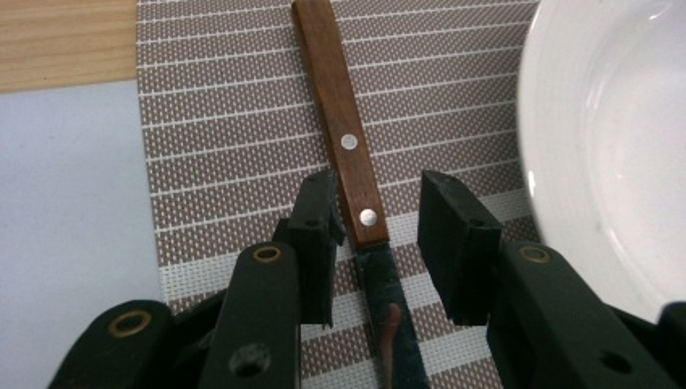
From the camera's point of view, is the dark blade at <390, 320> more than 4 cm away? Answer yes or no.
Yes.

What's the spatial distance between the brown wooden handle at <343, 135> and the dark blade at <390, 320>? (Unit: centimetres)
Estimated: 6.3 cm.

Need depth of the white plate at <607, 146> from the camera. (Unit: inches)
Somewhere near 5.7 in.

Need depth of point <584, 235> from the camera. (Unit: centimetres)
Estimated at 11.0 cm.

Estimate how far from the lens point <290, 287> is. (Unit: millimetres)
62 mm, roughly.

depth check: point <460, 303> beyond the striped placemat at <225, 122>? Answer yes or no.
No.

